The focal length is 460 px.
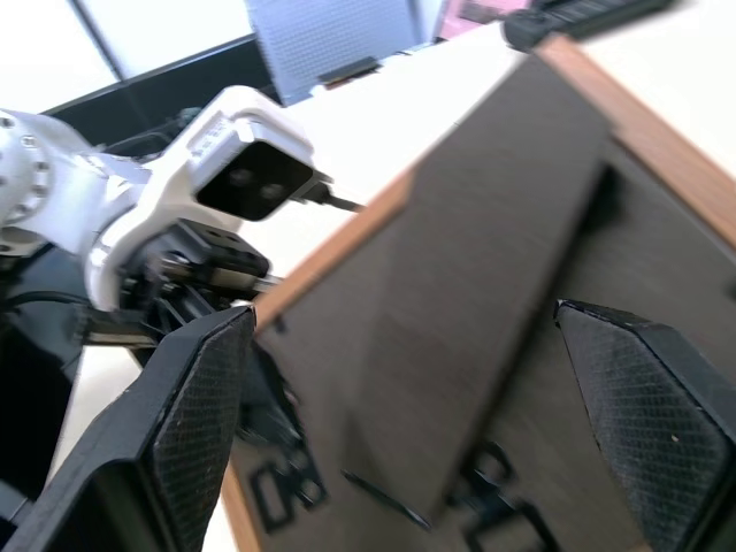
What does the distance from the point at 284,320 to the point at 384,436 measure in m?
0.058

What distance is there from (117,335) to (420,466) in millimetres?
122

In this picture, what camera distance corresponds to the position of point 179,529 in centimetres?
6.4

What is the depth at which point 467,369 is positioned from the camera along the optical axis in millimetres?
126

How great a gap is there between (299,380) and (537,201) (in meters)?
0.097

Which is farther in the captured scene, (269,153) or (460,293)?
(269,153)

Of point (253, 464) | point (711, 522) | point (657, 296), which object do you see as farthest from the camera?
point (253, 464)

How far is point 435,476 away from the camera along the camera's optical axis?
12.7cm

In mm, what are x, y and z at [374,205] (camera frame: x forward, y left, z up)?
(161, -4, 25)

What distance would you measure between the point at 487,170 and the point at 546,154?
17 millimetres

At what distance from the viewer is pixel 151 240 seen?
0.629ft

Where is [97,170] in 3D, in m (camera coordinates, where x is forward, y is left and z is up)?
(0.224, 0.132, 0.052)

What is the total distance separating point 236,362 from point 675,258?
0.359 ft

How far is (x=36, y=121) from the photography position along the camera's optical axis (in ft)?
0.737

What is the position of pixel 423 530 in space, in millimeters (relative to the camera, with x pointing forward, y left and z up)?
(126, -17, -72)

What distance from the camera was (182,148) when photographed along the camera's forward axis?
187 mm

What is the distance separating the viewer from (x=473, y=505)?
12.2 cm

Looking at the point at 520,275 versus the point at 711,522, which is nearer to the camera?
the point at 711,522

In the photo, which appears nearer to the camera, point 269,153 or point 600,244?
point 600,244

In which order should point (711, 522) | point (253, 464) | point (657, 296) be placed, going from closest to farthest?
point (711, 522), point (657, 296), point (253, 464)

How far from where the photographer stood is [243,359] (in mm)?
96

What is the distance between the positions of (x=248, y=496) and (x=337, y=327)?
0.218 ft

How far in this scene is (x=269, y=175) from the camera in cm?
19.5
